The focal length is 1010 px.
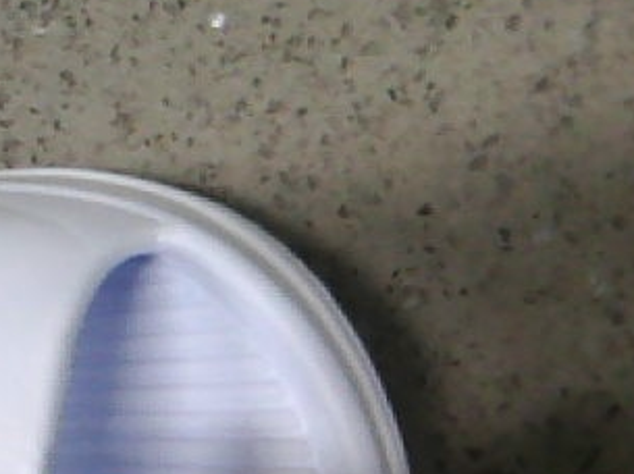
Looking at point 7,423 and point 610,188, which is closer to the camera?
point 7,423

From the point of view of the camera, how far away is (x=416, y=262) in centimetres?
17.4

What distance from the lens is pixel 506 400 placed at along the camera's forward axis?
0.165 metres

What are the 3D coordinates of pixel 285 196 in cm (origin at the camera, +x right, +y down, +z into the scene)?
(-0.6, -0.7, 18.2)

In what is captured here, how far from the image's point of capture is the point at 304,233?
0.590 feet

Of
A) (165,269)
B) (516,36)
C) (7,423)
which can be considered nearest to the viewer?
(7,423)

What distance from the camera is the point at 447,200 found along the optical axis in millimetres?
175

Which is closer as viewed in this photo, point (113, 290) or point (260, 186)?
point (113, 290)

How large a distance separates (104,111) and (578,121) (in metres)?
0.087

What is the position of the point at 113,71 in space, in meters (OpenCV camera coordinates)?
(-0.039, -0.032, 0.197)

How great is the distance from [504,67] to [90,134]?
7.8 cm

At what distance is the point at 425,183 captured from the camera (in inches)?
6.97

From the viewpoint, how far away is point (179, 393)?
0.524 ft

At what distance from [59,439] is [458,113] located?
87mm

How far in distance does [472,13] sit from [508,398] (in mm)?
68

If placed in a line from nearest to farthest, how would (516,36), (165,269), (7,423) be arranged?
(7,423) < (165,269) < (516,36)

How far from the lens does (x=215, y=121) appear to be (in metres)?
0.189

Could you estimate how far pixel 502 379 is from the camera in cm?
16.6

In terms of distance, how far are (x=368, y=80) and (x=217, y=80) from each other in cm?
2.9

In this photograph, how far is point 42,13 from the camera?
0.204 m

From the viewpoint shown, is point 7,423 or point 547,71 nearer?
point 7,423

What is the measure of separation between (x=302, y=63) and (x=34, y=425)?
85 millimetres

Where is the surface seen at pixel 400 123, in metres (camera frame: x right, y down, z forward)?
(0.015, -0.020, 0.181)
